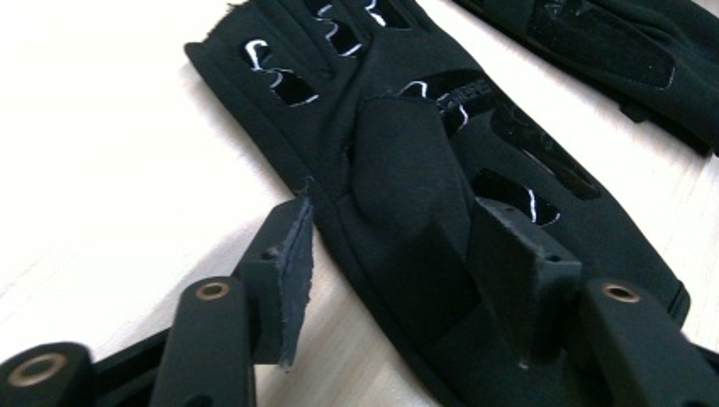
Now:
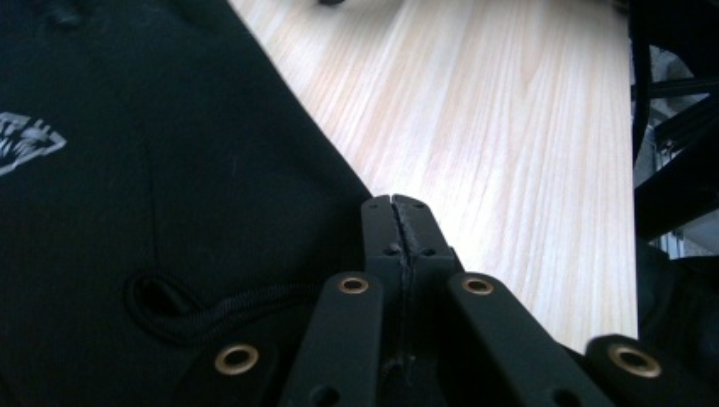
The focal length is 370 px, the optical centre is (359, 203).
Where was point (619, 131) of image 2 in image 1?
out of view
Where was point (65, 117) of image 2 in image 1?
out of view
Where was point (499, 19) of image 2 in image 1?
out of view
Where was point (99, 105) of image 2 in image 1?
out of view
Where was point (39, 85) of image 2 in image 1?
out of view
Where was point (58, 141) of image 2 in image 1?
out of view
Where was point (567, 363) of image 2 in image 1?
on the gripper
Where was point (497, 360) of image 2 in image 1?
on the gripper
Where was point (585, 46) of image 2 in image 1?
out of view
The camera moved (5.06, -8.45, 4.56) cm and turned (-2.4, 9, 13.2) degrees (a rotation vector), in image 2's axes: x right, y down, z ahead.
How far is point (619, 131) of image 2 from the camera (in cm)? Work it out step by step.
Match in image 1: out of view, so can't triangulate
Depth ~ 19.8 cm
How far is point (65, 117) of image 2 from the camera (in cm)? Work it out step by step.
Match in image 1: out of view, so can't triangulate
Depth ~ 9.8 cm
